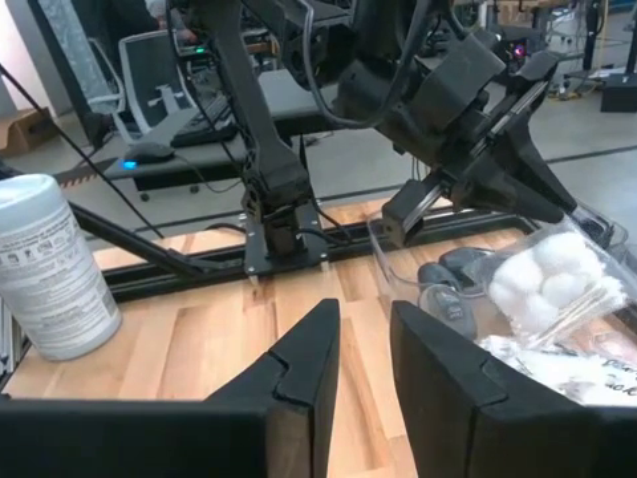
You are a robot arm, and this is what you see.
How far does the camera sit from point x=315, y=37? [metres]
0.362m.
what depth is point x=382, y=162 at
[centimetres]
332.2cm.
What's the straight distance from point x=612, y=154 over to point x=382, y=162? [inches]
63.1in.
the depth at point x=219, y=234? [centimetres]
78.4cm.
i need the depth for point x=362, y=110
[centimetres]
35.3cm.
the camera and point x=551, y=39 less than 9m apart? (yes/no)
Yes.
